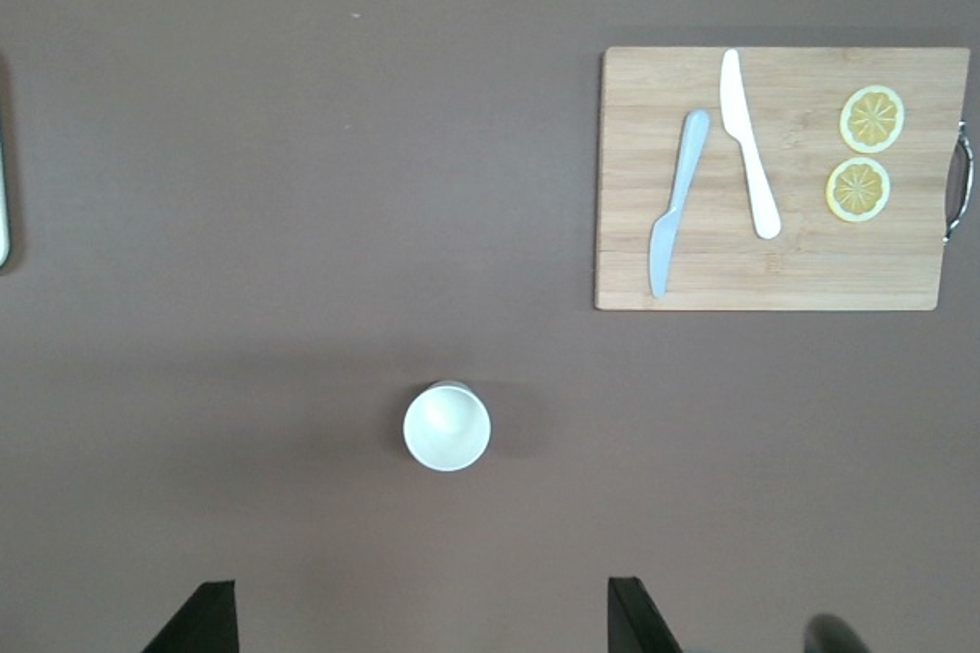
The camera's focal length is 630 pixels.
How far to go forward till I'm level with the cup?
[a] 27 cm [b] 43 cm [c] 17 cm
b
